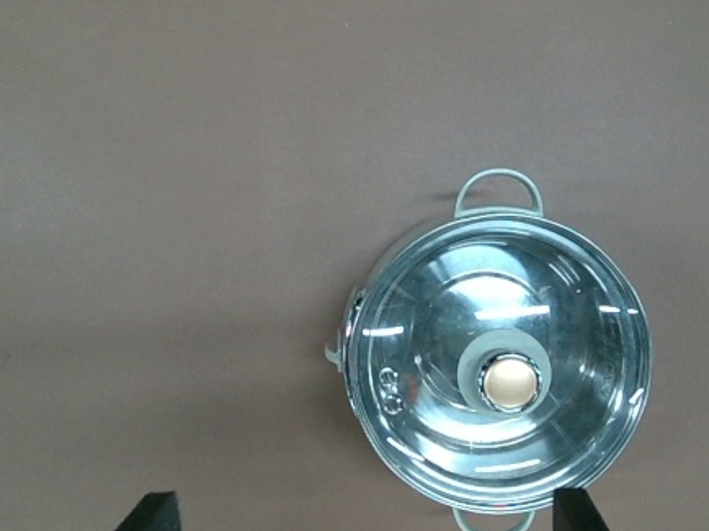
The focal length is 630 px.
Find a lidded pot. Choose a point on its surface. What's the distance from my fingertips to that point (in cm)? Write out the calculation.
Where the fingertips would meet: at (367, 500), depth ≈ 16.4 cm
Lidded pot: at (495, 360), depth ≈ 45.4 cm
Forward = object depth - fingertip depth = 45.4 - 16.4 = 29.0 cm
Right of the fingertips ≈ 7.3 cm
Down from the fingertips ≈ 0.5 cm
Straight-line distance = sqrt(forward^2 + right^2 + down^2) = sqrt(29.0^2 + 7.3^2 + 0.5^2) = 29.9 cm
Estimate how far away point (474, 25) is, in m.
0.61
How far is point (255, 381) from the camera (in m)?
0.64
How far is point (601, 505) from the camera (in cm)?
64.6
